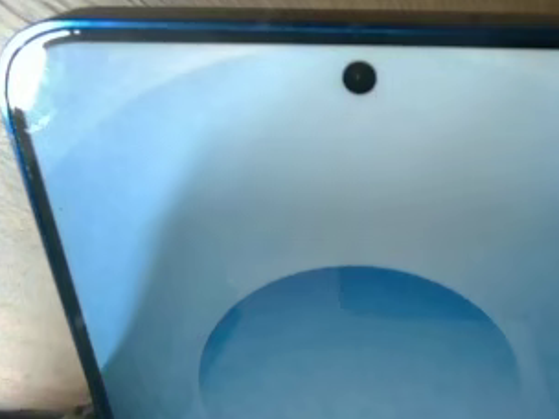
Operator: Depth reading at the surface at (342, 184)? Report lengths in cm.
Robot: Around 6.7 cm.
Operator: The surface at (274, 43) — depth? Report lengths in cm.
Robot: About 6.2 cm.
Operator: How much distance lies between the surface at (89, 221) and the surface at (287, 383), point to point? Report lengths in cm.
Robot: Somewhere around 3.3 cm.
